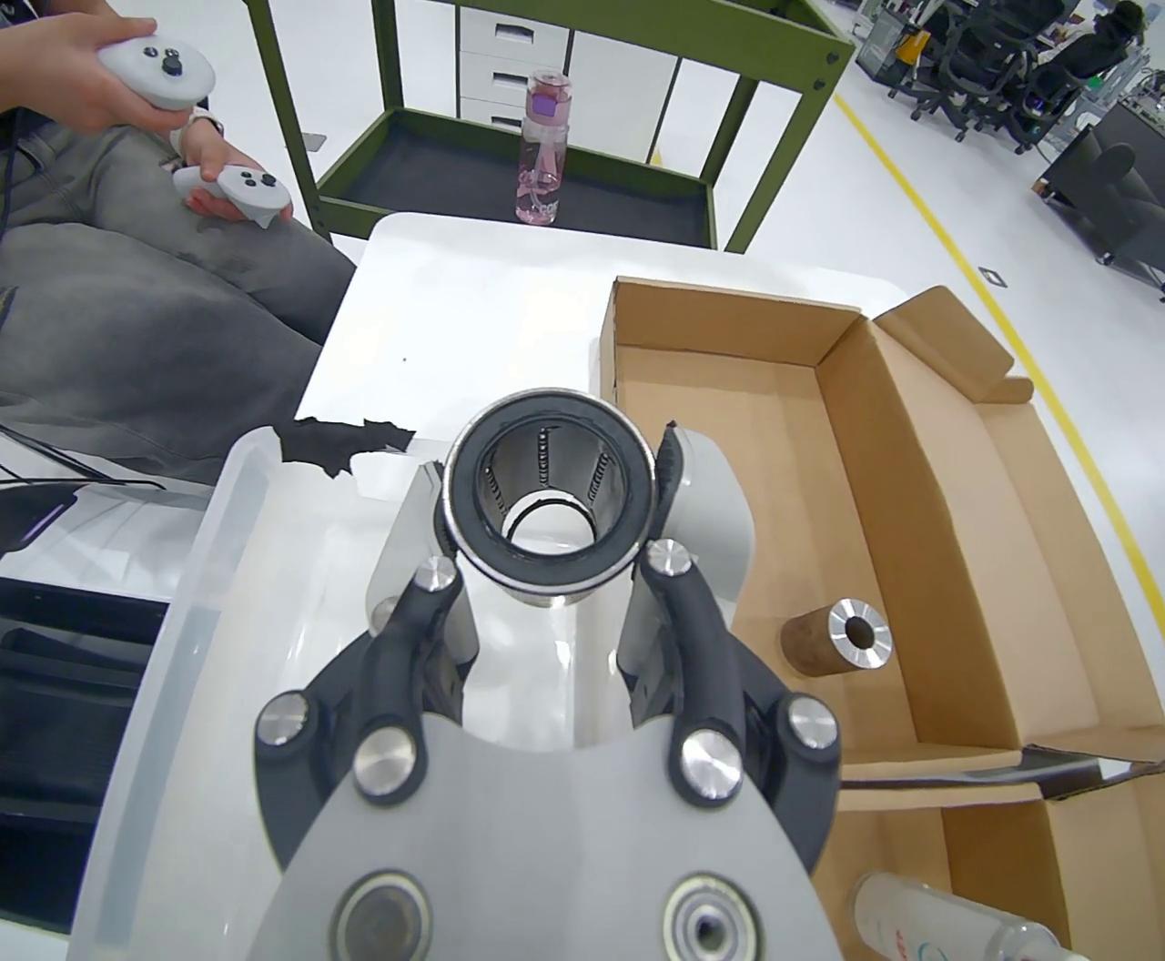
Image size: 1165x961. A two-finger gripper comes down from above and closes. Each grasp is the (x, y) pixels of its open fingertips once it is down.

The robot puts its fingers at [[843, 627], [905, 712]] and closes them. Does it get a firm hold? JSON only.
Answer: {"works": false, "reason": "finger_hits_object"}

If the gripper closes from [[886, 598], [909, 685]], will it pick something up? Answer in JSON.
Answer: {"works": false, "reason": "misses"}

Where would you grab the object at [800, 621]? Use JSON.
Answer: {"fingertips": [[809, 592], [844, 691]]}

